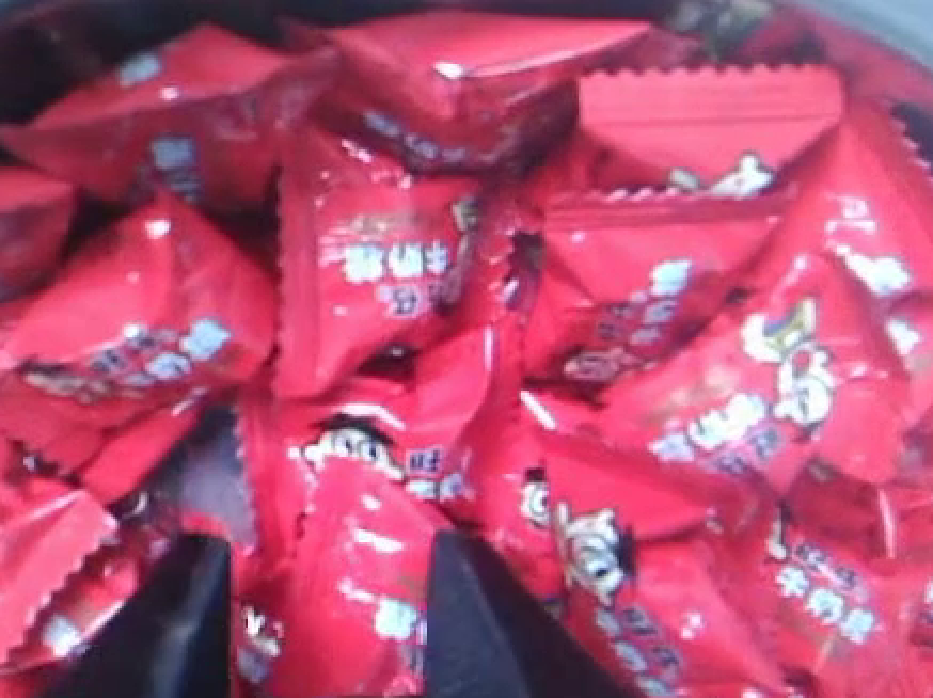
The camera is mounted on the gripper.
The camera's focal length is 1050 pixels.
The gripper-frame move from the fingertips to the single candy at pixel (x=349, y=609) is 0.2 cm right, 0.3 cm down and 0.4 cm forward.
